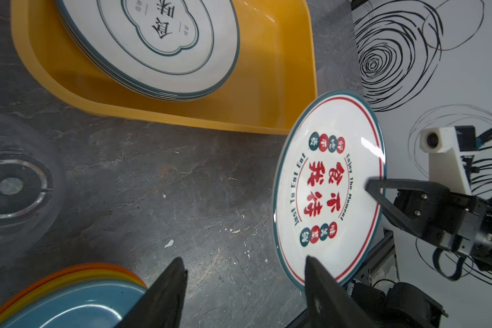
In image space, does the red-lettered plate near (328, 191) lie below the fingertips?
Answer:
No
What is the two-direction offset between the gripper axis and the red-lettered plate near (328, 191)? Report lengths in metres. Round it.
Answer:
Right 0.10 m, down 0.05 m
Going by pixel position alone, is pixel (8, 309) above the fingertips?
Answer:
No
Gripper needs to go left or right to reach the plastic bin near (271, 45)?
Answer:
Right
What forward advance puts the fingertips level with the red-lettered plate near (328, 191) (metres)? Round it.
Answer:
0.12 m
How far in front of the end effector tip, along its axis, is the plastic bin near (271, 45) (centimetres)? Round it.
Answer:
37 cm
